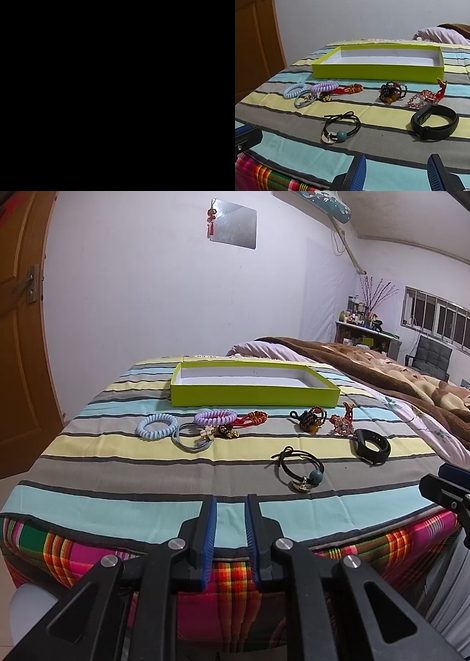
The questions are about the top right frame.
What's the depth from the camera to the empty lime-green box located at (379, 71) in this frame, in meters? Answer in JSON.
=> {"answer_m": 0.347}
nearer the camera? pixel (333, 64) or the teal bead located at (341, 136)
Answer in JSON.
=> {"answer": "teal bead located at (341, 136)"}
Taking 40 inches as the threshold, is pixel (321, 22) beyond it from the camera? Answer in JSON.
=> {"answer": true}
